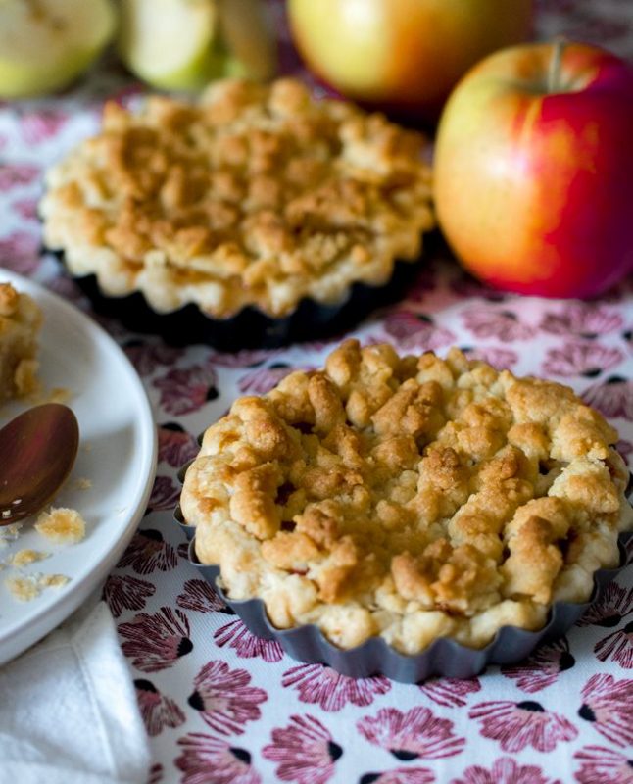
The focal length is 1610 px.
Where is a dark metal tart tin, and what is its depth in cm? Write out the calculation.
Position in the image: (249, 318)
Edges: (96, 310), (402, 295)
Size in the image = √((402 − 96)² + (310 − 295)²) = 306 px
True size ≈ 8.8 cm
Distance from the camera = focal length × true size ÷ size in the image = 1610 × 8.8 ÷ 306 = 46.3 cm
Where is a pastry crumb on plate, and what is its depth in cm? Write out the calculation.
Position in the image: (61, 525)
Edges: (36, 521), (84, 529)
Size in the image = √((84 − 36)² + (529 − 521)²) = 49 px
True size ≈ 1.2 cm
Distance from the camera = focal length × true size ÷ size in the image = 1610 × 1.2 ÷ 49 = 39.4 cm
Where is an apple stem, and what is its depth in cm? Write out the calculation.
Position in the image: (556, 66)
Edges: (552, 92), (559, 38)
Size in the image = √((559 − 552)² + (92 − 38)²) = 54 px
True size ≈ 1.6 cm
Distance from the camera = focal length × true size ÷ size in the image = 1610 × 1.6 ÷ 54 = 47.7 cm
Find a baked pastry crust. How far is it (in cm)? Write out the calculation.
Position in the image: (240, 200)
Edges: (40, 209), (428, 191)
Size in the image = √((428 − 40)² + (209 − 191)²) = 388 px
True size ≈ 11.5 cm
Distance from the camera = focal length × true size ÷ size in the image = 1610 × 11.5 ÷ 388 = 47.7 cm
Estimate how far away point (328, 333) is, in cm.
46.9
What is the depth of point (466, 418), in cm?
40.5
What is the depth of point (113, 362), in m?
0.443
